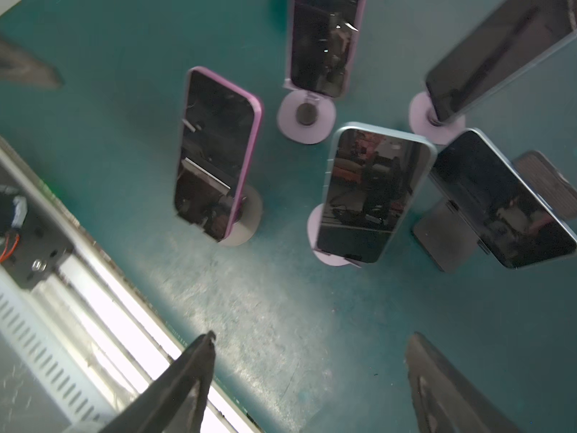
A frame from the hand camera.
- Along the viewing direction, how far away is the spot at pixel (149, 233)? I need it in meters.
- 0.345 m.
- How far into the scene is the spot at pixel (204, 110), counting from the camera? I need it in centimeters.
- 21.7 cm.
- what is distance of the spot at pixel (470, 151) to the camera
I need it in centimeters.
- 23.1 cm.
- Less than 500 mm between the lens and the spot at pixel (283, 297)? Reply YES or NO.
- YES.
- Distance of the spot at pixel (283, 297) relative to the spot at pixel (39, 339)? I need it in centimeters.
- 29.6 cm.
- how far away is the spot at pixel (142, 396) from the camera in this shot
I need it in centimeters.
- 6.8 cm.
